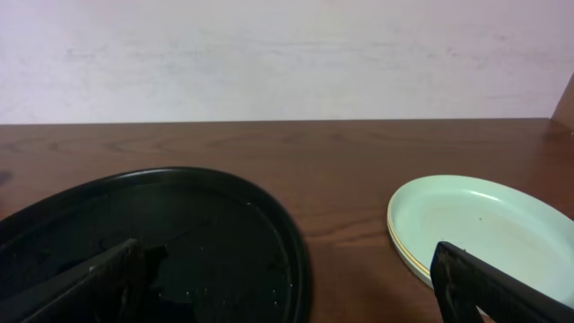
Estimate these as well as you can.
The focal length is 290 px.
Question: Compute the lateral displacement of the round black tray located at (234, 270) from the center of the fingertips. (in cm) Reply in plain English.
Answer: Measured sideways from the fingers, the position of the round black tray located at (234, 270) is 5.2 cm to the left.

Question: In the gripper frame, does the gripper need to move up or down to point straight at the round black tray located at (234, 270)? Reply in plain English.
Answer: In the gripper's own frame, pointing straight at the round black tray located at (234, 270) requires the gripper to move down.

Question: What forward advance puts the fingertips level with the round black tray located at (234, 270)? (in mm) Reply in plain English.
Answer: The approach depth from the fingertips to the round black tray located at (234, 270) is about 151 mm.

